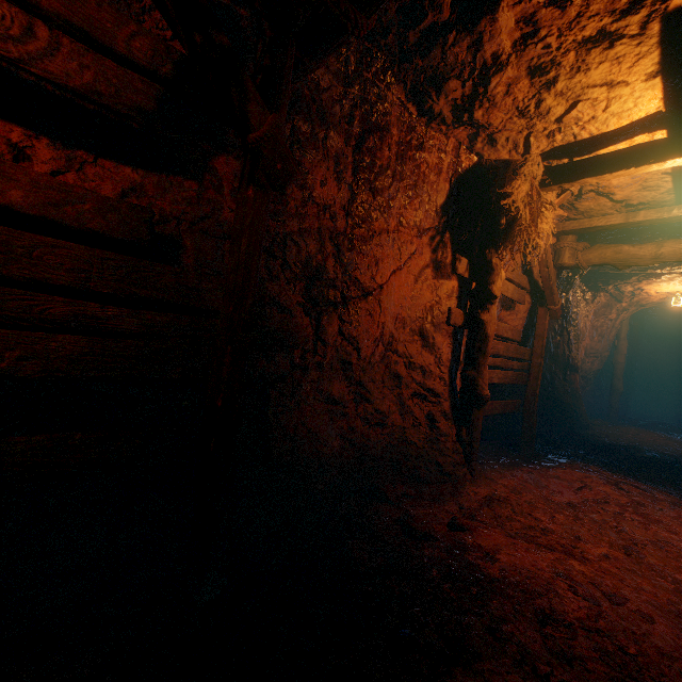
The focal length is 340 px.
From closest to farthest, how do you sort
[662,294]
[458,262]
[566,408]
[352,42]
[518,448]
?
[352,42] < [458,262] < [518,448] < [566,408] < [662,294]

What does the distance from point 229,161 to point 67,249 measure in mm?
1345

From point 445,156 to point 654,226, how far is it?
487 centimetres

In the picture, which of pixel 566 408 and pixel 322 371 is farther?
pixel 566 408

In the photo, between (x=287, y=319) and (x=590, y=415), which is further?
(x=590, y=415)

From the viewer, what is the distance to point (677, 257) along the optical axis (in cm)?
541

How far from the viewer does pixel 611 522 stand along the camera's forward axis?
156 inches

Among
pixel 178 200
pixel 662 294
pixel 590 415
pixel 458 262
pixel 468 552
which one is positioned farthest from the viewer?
pixel 590 415

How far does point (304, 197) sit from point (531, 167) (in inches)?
126

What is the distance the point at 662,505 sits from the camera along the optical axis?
183 inches

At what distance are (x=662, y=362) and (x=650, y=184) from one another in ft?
49.7

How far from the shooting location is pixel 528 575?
8.23ft

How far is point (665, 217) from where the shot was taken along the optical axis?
510cm

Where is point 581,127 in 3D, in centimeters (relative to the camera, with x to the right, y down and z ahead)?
(276, -246, 392)

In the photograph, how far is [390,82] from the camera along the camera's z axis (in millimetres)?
3559

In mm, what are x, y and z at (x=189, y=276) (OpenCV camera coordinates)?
(-991, -421, 2225)

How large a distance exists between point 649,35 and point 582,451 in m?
7.49

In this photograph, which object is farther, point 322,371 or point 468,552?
point 322,371

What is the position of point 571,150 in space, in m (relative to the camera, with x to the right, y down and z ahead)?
(2.93, -2.42, 4.33)

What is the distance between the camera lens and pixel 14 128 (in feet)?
6.16

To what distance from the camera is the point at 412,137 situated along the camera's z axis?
4.04 m

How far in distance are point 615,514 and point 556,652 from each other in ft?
10.7

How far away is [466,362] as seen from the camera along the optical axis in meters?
4.75
